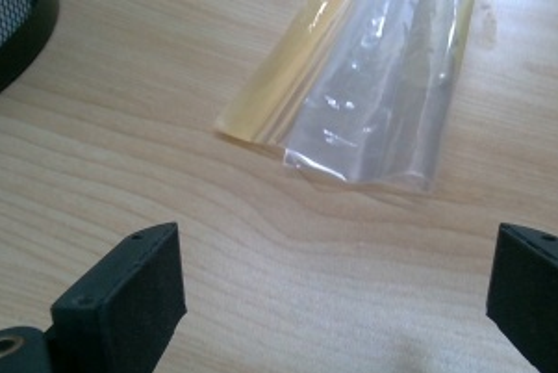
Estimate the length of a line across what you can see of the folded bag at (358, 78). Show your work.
Real span: about 9.1 cm
Opposite edges: (268, 56), (452, 101)
Span in pixels = sqrt((452 - 268)^2 + (101 - 56)^2) = 189 px
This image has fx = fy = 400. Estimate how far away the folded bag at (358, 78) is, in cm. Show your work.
Distance from the camera = focal length * real span / span in pixels = 400 * 9.1 / 189 = 19.3 cm
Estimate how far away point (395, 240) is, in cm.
15.2
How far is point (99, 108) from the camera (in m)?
0.19
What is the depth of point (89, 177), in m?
0.17
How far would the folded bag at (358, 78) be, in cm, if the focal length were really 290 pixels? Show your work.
Distance from the camera = focal length * real span / span in pixels = 290 * 9.1 / 189 = 14.0 cm
